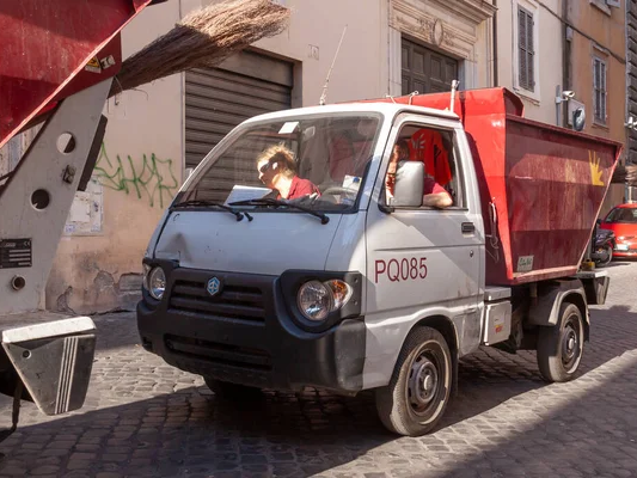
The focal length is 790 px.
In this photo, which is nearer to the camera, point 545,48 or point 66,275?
point 66,275

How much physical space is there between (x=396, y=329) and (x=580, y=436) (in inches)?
55.6

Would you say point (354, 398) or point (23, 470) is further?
point (354, 398)

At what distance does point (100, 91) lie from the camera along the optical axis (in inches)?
122

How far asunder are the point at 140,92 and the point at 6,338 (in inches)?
285

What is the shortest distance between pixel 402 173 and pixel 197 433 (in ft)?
6.32

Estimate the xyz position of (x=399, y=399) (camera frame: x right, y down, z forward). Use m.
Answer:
(0.45, 0.89, 4.38)

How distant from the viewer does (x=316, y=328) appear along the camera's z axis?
3.97m

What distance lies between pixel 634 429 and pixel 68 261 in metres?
6.26

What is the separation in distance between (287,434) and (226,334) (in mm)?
848

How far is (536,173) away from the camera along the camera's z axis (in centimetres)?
562

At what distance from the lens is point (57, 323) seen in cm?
275

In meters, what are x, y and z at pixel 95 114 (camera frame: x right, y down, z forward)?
(-0.87, -0.49, 3.08)

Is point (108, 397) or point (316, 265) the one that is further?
point (108, 397)

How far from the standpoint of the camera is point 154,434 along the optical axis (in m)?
4.62

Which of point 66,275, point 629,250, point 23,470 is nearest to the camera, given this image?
point 23,470

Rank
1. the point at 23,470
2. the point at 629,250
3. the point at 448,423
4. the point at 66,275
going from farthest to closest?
the point at 629,250
the point at 66,275
the point at 448,423
the point at 23,470

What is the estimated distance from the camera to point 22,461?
4.08 metres

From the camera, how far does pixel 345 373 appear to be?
3956 mm

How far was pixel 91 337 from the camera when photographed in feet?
9.31

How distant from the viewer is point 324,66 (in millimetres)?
13031

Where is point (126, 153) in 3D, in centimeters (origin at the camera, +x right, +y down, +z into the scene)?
(-234, -104, 962)

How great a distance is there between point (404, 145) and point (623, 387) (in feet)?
9.18
